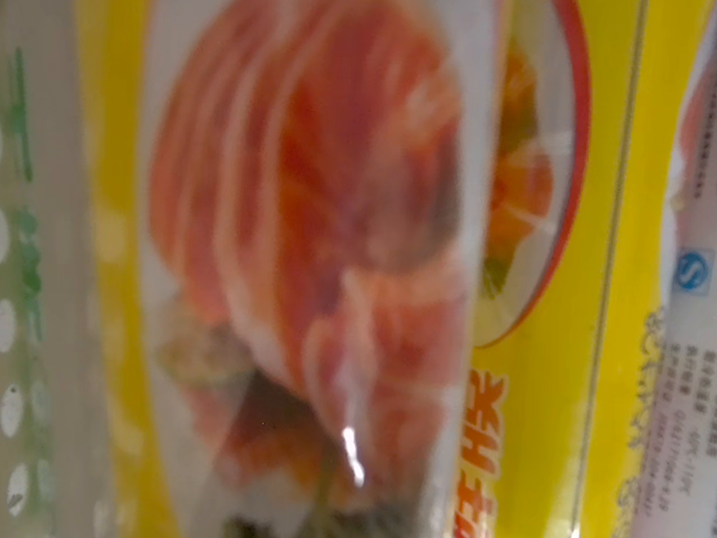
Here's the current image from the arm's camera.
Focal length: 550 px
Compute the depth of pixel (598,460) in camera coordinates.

4.6 in

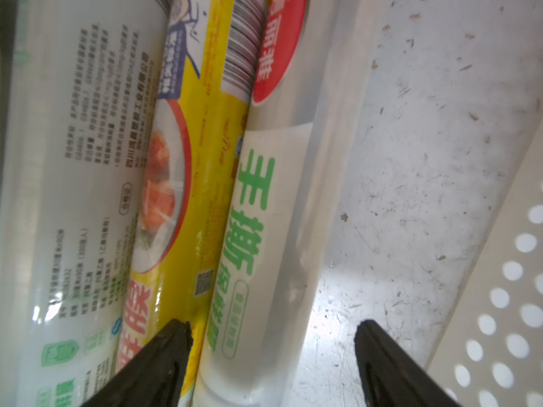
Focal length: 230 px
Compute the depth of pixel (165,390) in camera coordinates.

3.2 in

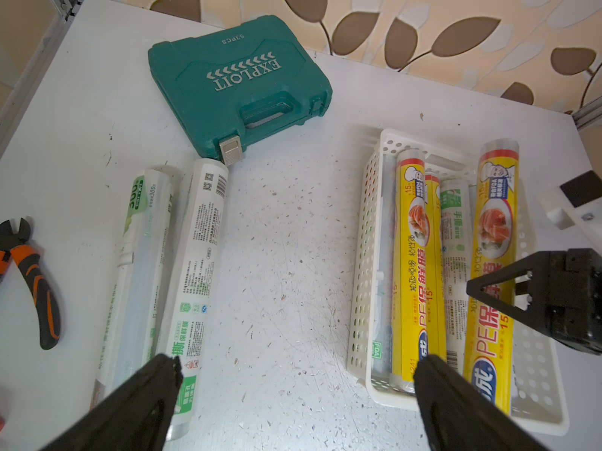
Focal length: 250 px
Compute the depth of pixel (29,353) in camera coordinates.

10.8 in

